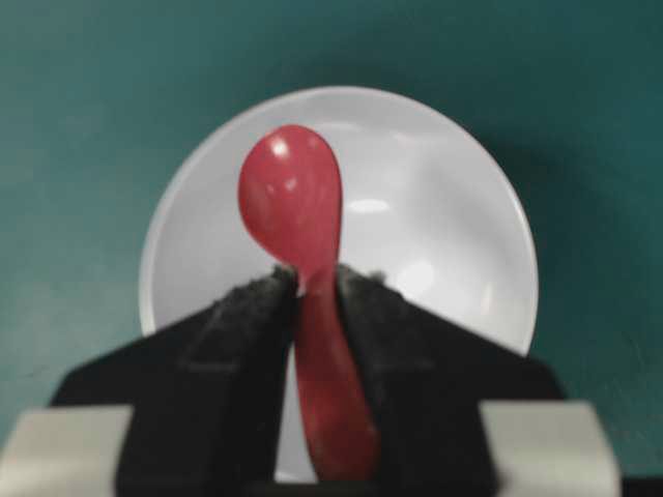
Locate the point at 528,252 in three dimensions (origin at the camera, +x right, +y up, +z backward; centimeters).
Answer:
(6.8, 0.2, -22.7)

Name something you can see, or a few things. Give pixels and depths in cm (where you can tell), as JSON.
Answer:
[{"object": "spoon", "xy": [292, 198]}, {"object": "bowl", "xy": [435, 207], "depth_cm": 28.4}]

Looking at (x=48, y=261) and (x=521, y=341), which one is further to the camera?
(x=48, y=261)

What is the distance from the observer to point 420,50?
1.038 feet

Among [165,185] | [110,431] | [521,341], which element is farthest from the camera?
[165,185]

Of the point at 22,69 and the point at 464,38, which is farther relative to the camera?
the point at 22,69

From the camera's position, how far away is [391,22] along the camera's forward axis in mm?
322

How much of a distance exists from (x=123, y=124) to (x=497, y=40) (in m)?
0.191

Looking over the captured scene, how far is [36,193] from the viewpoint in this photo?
36.0 centimetres

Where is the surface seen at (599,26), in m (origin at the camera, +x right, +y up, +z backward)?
(0.121, 0.103, -0.298)

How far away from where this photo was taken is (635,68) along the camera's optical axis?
29.3cm

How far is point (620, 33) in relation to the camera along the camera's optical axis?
296 mm

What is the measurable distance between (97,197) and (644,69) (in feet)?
0.881

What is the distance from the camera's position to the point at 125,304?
33.9cm

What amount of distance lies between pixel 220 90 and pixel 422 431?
0.289 metres

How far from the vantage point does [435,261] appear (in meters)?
0.290

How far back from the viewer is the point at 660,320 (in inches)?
10.98

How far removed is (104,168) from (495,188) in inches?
8.30
